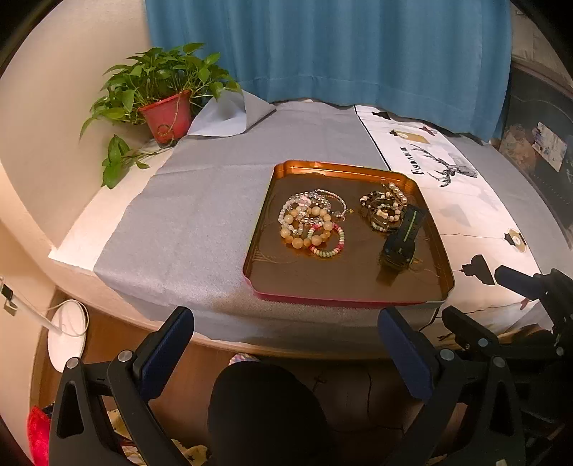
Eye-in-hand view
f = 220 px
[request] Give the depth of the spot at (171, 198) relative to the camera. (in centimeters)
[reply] around 35.6 cm
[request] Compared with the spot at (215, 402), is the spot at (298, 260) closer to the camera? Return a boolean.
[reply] false
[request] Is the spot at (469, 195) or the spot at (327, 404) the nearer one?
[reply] the spot at (469, 195)
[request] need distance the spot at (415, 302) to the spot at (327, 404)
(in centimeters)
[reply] around 54.4 cm
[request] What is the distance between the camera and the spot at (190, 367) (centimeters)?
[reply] around 63.3 cm
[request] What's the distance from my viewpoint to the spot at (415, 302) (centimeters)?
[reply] around 19.6 cm
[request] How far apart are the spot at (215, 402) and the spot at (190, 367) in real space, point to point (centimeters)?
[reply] around 58.3 cm
